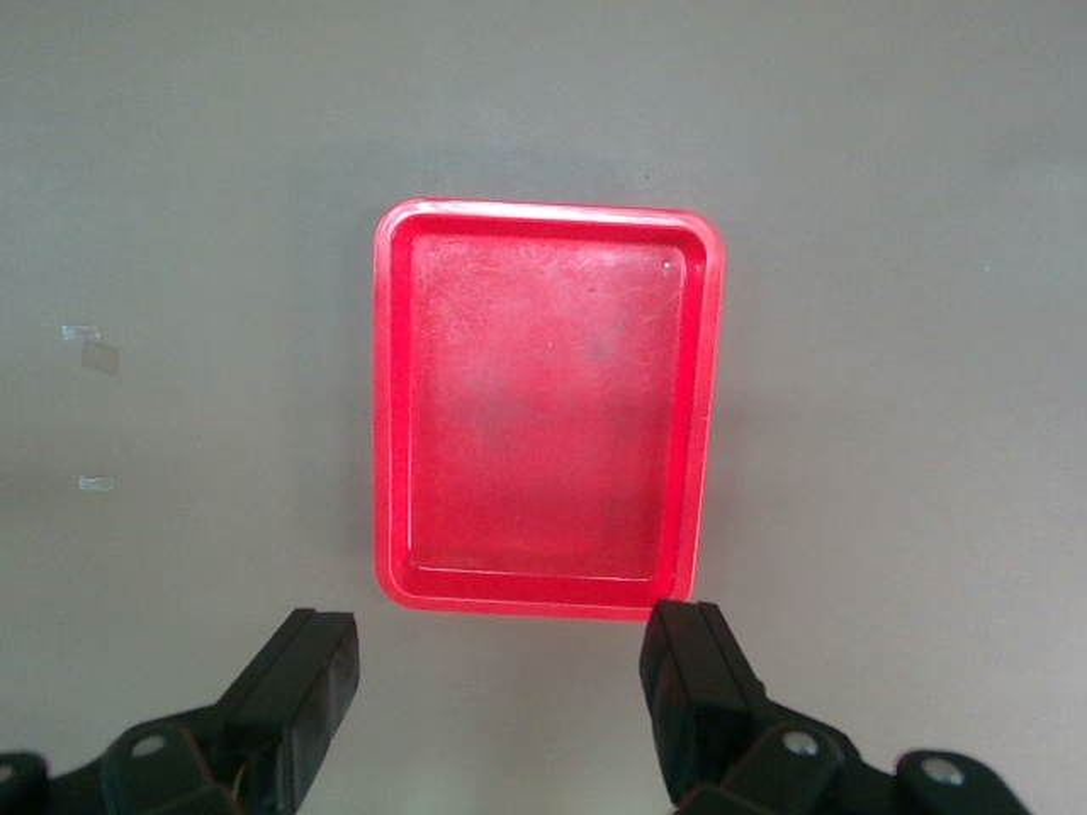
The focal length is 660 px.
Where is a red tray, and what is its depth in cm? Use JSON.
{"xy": [546, 335], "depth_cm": 53.4}
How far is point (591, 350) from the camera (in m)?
0.54
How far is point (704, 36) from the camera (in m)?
0.49
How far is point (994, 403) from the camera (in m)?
0.54
